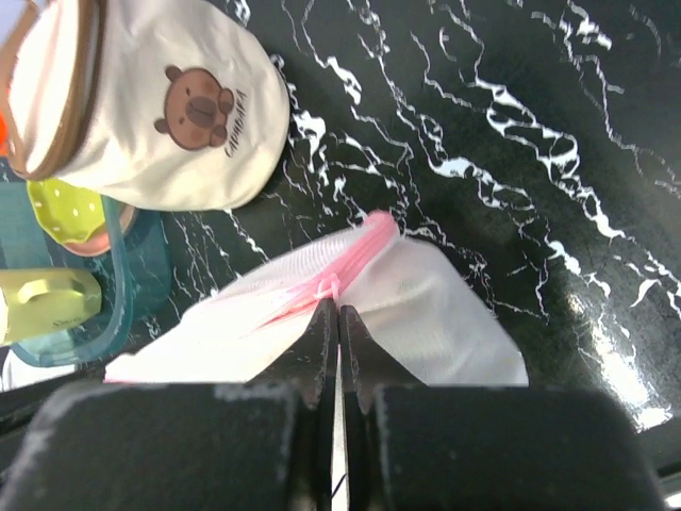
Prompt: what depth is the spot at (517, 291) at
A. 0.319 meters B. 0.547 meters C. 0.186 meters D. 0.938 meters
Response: A

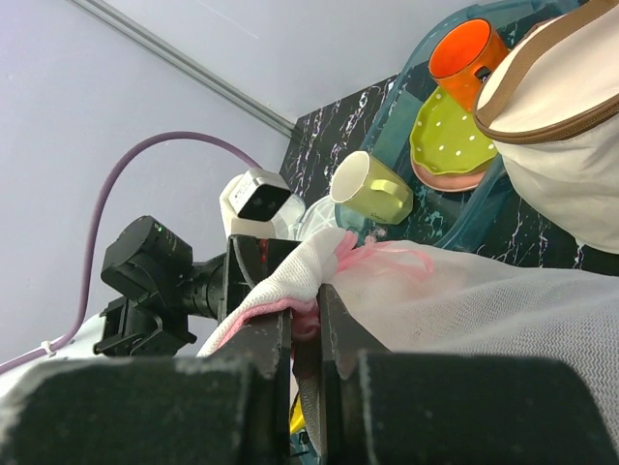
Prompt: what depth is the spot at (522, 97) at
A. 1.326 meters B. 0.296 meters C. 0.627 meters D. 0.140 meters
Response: B

